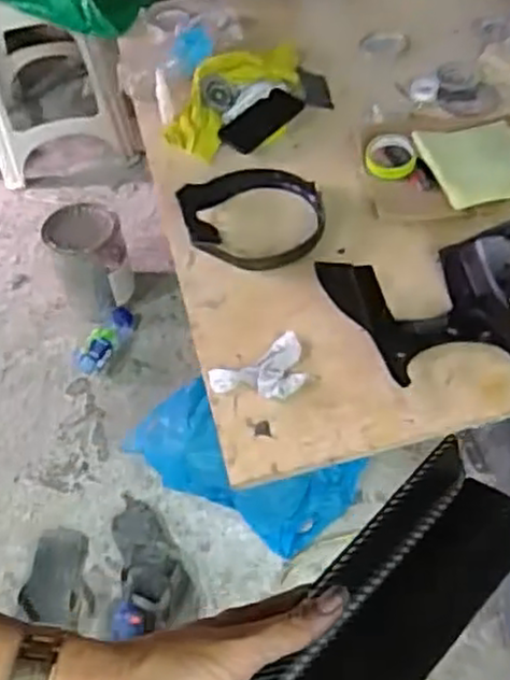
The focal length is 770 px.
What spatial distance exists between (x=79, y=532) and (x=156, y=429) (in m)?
0.252

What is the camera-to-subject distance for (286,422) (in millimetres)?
1096

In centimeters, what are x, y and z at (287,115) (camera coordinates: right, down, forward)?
(6.4, -41.2, 148.5)

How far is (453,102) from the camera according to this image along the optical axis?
1459 mm

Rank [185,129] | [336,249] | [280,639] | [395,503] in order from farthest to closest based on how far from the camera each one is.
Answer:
[185,129], [336,249], [395,503], [280,639]

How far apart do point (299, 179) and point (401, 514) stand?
0.974 metres

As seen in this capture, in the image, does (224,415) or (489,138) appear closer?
(224,415)

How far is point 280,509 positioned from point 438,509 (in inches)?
38.06

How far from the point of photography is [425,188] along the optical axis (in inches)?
51.88

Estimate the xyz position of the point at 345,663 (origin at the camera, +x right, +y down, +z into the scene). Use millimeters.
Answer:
(49, 173, 397)

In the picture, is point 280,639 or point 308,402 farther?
point 308,402

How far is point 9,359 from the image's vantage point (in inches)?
65.83

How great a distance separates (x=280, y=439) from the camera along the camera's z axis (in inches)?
42.59

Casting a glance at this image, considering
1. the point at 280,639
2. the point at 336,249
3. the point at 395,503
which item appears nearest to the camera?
the point at 280,639

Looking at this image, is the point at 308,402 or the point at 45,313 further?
the point at 45,313

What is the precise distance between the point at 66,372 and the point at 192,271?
505 mm

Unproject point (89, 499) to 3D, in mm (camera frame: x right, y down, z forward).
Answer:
(-312, 304, 1463)

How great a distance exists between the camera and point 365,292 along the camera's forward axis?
117.8 cm

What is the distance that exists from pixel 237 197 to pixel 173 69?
334 millimetres

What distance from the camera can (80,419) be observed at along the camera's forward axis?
1594 millimetres

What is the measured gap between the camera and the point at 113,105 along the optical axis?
6.287 ft

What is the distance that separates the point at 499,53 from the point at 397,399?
791 millimetres

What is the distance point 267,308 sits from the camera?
1.220 m
